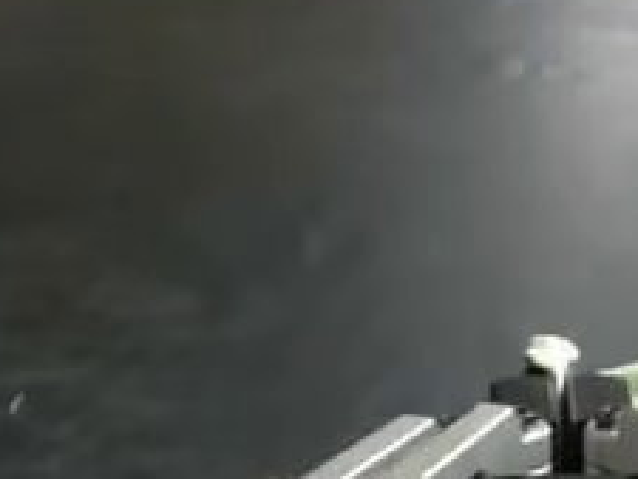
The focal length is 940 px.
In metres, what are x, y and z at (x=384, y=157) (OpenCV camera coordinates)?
(0.023, -0.028, 0.319)

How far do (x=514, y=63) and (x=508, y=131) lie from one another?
0.058m

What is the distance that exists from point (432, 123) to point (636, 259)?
0.321 ft

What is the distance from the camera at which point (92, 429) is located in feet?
0.729

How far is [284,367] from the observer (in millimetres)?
238

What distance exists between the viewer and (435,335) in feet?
0.806

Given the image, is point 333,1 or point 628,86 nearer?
point 628,86

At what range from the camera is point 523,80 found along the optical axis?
36.6 cm

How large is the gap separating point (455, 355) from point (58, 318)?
0.326 ft

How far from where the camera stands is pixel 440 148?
32.2 centimetres

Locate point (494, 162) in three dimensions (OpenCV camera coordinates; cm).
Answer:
(6.0, -2.6, 31.6)

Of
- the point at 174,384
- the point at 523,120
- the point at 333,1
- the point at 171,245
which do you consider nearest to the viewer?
the point at 174,384

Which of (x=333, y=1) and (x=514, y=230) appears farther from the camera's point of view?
(x=333, y=1)

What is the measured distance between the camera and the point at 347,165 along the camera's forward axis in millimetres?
313

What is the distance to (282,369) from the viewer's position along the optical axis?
23.7 centimetres

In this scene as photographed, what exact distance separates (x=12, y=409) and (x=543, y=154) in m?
0.185

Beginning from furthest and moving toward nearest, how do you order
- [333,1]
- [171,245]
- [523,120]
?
1. [333,1]
2. [523,120]
3. [171,245]

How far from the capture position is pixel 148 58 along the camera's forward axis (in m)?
0.375

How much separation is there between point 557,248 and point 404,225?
4.7 cm

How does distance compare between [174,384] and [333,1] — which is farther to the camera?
[333,1]

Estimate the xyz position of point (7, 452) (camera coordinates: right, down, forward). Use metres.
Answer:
(-0.064, 0.044, 0.218)

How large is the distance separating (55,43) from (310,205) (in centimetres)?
14.6

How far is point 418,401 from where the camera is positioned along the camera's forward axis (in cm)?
22.7
